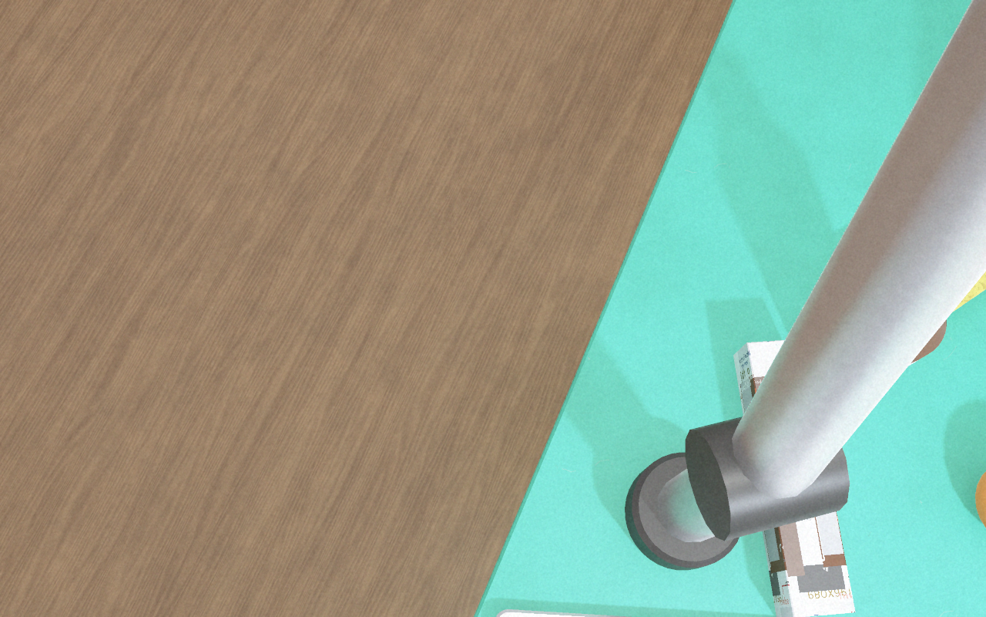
(1) Is the spot at 819,528 less than 1.7 metres out from the lens? (yes/no)
Solution: yes
(2) Say the depth of the spot at 446,187. Measure in m. Answer in a sentence.
Solution: The camera depth at the spot at 446,187 is 1.74 metres.
(3) Work out how far the spot at 335,436 is from the camera's viewpoint. Measure in m. Answer in a sentence.
Solution: The spot at 335,436 appears at a camera distance of 1.59 metres.
(4) What is the Euclidean distance between the spot at 752,463 and the spot at 335,436? Measure in m. Answer in a sentence.
Solution: The direct distance between the spot at 752,463 and the spot at 335,436 works out to 1.17 metres.
(5) Please tell me the depth of the spot at 752,463 as seen from the camera. Measure in m. Answer in a sentence.
Solution: The camera sees the spot at 752,463 at a depth of 0.50 metres.
(6) Let me know the depth of the spot at 825,557. Measure in m. Answer in a sentence.
Solution: From where the picture was taken, the spot at 825,557 is about 0.69 metres away.
(7) How much distance separates the camera from the spot at 610,25? Measure in m. Answer in a sentence.
Solution: The distance from the camera to the spot at 610,25 is 1.87 metres.
